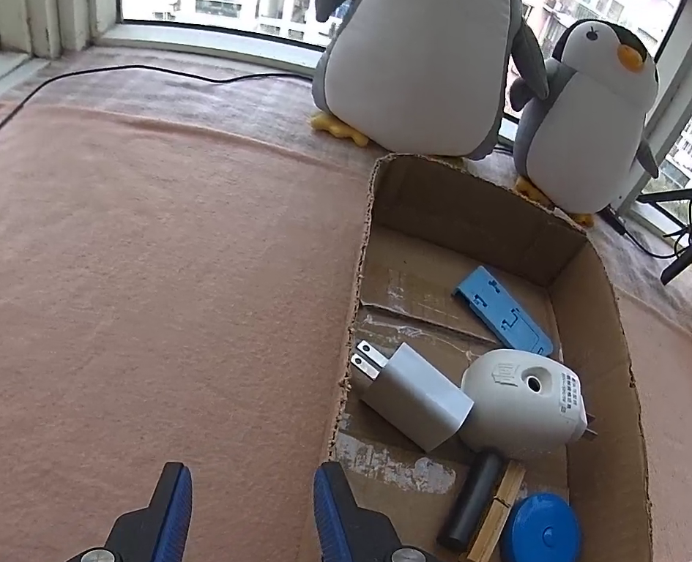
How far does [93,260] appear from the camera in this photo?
242 millimetres

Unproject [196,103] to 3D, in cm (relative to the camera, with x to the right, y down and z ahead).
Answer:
(-13.3, -17.5, 39.2)

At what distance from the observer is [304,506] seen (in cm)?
18.6

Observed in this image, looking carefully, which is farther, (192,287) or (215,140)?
(215,140)

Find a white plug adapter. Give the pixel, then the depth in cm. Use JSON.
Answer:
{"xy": [526, 403], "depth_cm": 20.0}

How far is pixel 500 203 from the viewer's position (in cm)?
29.7

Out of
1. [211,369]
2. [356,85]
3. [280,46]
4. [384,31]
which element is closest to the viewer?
[211,369]

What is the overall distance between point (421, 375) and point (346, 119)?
269 mm

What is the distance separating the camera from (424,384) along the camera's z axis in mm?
202

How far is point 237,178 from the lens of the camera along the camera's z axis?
12.76 inches

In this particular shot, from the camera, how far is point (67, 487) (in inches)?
6.18

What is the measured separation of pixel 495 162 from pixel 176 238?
0.352 m

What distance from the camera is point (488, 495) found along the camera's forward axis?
19.4 cm

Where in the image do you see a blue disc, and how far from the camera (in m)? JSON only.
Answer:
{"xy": [544, 538], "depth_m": 0.186}

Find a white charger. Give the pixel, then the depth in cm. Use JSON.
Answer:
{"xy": [412, 396], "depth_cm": 20.0}

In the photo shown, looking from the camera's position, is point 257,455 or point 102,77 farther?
point 102,77

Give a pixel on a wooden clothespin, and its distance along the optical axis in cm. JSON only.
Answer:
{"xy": [496, 527], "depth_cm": 18.6}

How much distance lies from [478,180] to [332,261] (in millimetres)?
113

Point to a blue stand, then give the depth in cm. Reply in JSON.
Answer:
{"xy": [504, 312], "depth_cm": 28.5}

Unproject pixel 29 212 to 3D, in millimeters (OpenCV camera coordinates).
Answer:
(-212, -57, 254)

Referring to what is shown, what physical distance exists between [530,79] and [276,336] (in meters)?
0.337

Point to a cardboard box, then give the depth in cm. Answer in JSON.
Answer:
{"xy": [624, 370], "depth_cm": 22.6}

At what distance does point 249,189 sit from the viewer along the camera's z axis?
318 mm
